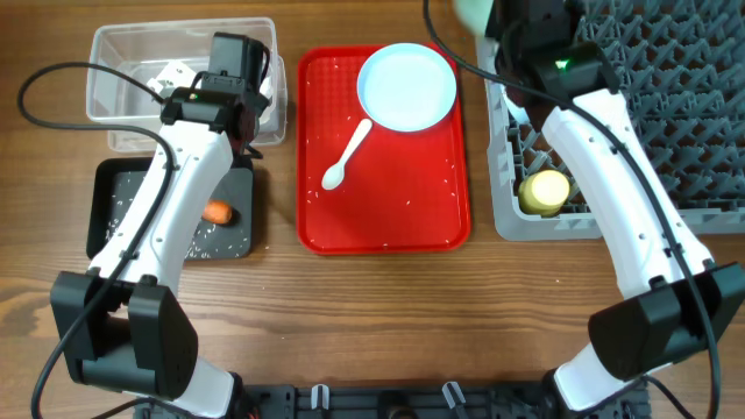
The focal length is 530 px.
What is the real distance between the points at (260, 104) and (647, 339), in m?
0.56
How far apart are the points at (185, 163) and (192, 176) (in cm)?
1.6
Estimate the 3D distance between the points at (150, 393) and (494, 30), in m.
0.55
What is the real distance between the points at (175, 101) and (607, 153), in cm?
41.6
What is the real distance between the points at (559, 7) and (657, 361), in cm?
33.2
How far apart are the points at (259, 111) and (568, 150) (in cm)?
42.5
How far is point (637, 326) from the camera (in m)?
0.42
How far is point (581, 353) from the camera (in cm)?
60.1
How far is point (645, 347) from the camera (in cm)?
43.3
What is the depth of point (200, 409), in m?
0.61
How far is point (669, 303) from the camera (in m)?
0.41
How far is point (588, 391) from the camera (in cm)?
61.1
